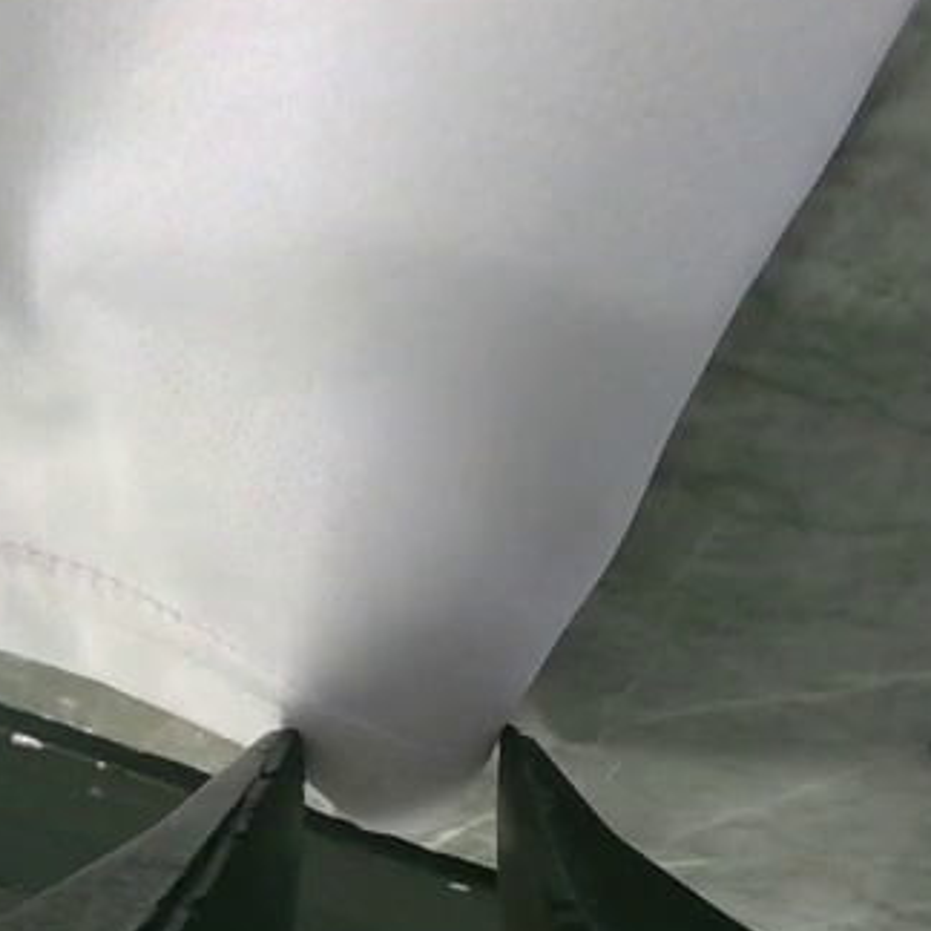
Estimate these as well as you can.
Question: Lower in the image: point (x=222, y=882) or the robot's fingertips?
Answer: point (x=222, y=882)

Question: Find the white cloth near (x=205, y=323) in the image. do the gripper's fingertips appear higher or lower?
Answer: lower

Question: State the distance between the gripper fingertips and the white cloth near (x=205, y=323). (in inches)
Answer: 2.5

